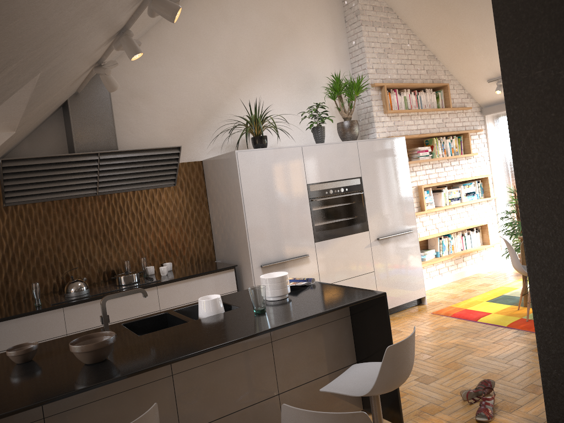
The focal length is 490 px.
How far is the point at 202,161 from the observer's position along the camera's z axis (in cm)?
518

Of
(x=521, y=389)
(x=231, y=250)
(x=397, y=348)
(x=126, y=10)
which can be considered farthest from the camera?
(x=231, y=250)

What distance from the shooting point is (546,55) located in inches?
20.0

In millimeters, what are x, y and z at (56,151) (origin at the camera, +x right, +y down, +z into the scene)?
(-2051, -355, 4438)

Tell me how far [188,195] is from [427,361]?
2.78 meters

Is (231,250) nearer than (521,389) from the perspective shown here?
No

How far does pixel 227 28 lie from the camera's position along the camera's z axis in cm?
546

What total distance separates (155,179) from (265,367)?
2.56 metres

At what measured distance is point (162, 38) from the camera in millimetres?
5049

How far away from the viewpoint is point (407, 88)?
673cm

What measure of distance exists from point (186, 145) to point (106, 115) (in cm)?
95

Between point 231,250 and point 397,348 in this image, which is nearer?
point 397,348

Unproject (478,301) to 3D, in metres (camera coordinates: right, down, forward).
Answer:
(2.24, 1.26, 5.56)

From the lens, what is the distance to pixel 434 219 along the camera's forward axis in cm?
665

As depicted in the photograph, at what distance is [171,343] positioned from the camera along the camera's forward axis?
7.89 feet

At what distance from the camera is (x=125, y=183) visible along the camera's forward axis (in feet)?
15.2

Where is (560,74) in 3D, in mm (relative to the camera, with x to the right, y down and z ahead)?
(285, -119, 499)

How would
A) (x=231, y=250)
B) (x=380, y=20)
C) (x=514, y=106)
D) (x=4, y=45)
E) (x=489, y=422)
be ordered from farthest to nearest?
(x=380, y=20), (x=231, y=250), (x=489, y=422), (x=4, y=45), (x=514, y=106)

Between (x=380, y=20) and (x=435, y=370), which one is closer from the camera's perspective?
(x=435, y=370)

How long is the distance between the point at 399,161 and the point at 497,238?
2746 millimetres

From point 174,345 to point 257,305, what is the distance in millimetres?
550

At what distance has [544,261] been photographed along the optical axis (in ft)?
1.76

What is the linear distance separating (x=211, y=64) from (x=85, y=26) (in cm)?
358
